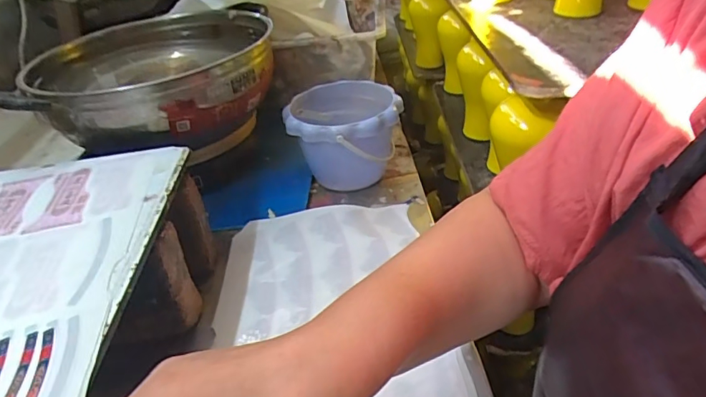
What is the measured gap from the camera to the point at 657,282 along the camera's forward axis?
20.8cm

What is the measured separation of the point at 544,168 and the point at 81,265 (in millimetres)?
365

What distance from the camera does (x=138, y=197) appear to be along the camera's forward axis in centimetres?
47.2

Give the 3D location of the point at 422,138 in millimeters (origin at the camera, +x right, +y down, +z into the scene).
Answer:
(200, -172, 1401)

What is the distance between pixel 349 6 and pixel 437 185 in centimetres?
51.5

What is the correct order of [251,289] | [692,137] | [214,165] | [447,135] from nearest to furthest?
[692,137]
[251,289]
[214,165]
[447,135]

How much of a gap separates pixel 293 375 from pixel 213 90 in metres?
0.459

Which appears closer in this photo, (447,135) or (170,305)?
(170,305)

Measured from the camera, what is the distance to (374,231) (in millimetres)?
600

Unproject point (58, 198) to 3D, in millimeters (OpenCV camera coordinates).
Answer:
(-297, 0, 492)

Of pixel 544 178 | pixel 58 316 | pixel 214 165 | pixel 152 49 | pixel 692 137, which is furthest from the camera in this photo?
pixel 152 49

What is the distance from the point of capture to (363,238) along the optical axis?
23.18 inches

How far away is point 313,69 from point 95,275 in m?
0.619

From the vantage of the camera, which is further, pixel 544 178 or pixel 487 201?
pixel 487 201

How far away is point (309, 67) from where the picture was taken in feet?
3.007

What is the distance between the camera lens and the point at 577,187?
0.953 feet

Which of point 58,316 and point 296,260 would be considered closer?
point 58,316

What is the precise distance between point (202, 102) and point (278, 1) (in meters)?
0.377

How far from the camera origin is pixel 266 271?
568mm

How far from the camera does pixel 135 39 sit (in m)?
0.898

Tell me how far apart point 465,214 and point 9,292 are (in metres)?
0.359

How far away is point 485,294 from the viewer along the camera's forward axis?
1.038 feet

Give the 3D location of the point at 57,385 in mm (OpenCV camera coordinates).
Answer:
(-187, 118, 308)
